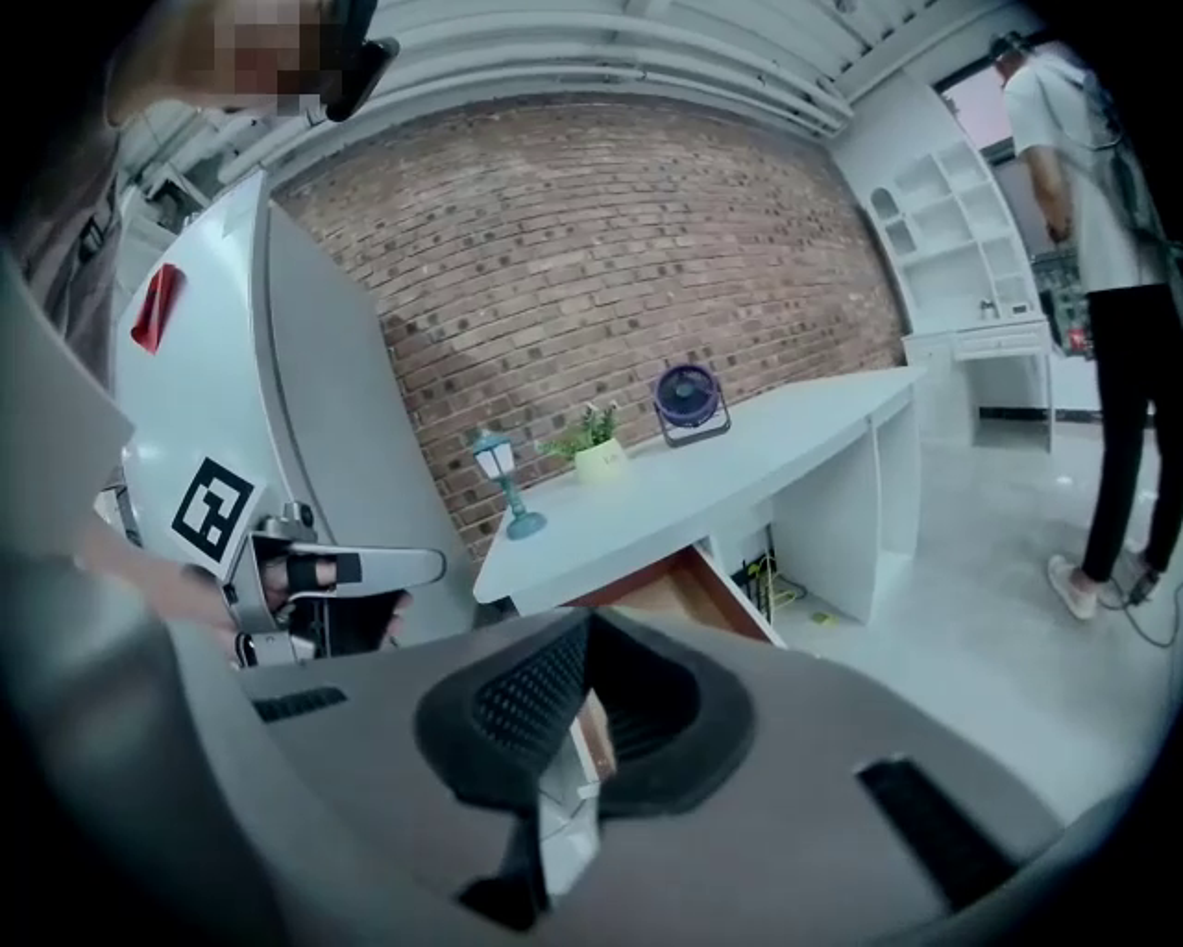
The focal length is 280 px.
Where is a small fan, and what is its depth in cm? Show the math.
Pixel: (688, 396)
Edge pixels: (656, 414), (721, 392)
Apparent span = sqrt((721 - 656)**2 + (414 - 392)**2) = 69 px
Physical span ~ 15.7 cm
Distance = focal length * physical span / apparent span = 280 * 15.7 / 69 = 63.7 cm
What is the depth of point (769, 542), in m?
1.02
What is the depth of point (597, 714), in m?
0.32
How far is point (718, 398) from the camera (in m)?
0.61
